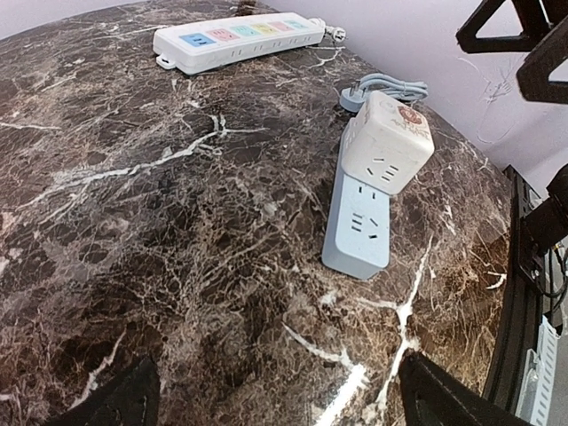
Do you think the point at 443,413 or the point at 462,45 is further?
the point at 462,45

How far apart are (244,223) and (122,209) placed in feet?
0.288

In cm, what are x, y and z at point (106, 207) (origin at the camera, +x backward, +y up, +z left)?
(-18.9, 0.5, 11.8)

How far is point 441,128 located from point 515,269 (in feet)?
0.858

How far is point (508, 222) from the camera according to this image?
357 millimetres

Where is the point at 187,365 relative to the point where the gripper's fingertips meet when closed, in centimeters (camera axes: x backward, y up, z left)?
(-5.8, -3.0, 5.2)

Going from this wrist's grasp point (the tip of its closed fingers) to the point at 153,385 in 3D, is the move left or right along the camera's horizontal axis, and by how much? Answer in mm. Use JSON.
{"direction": "left", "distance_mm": 44}

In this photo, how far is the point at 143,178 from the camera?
8.37 inches

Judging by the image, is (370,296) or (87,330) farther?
(370,296)

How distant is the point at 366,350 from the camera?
0.188 m

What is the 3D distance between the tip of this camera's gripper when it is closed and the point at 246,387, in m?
0.078

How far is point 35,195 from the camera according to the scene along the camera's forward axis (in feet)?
0.569

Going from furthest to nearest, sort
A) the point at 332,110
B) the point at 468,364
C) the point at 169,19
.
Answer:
the point at 169,19
the point at 332,110
the point at 468,364

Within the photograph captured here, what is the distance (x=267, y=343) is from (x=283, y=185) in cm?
12.9

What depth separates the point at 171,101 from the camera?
27.3 centimetres

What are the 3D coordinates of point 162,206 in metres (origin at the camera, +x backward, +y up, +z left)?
(-0.205, 0.005, 0.080)

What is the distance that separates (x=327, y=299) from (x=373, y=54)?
55.4 cm

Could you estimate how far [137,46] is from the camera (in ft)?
1.046

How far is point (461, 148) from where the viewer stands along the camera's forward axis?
0.429 metres

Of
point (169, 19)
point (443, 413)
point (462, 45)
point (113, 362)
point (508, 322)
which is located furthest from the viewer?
point (169, 19)

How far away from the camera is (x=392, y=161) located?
0.217 m

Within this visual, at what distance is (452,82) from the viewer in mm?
494

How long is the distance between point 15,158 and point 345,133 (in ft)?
0.996

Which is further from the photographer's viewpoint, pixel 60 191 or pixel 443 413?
pixel 60 191

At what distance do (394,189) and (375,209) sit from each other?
2.5 cm

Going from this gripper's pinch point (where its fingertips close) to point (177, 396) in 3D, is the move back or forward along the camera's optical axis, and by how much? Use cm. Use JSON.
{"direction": "forward", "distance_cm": 4.6}

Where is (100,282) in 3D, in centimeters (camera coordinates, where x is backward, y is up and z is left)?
(-16.0, -4.1, 10.6)
